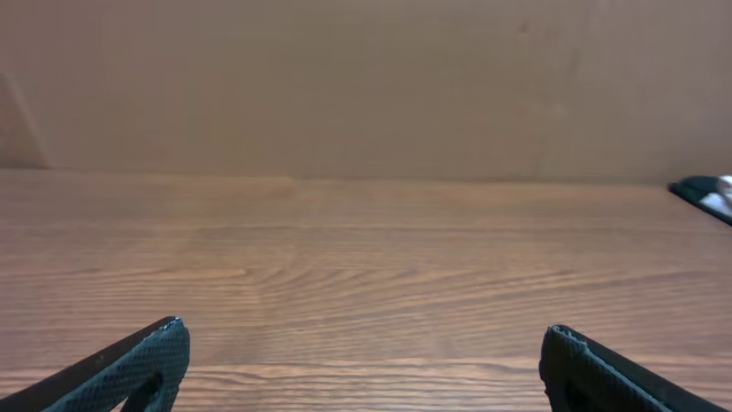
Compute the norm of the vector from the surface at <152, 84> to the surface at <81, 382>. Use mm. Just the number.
565
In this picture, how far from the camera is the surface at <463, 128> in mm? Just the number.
600
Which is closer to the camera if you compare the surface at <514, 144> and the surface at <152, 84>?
surface at <152, 84>
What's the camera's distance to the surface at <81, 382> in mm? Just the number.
62
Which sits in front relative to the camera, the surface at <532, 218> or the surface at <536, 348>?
surface at <536, 348>
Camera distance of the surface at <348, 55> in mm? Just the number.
524
